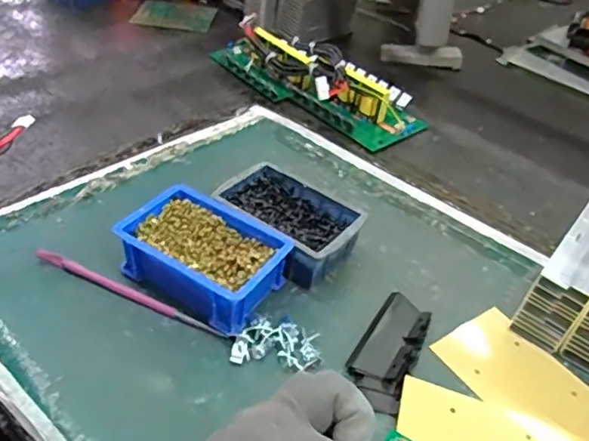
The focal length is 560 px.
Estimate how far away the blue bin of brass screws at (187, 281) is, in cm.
53.9
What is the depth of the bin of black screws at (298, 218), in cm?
59.7
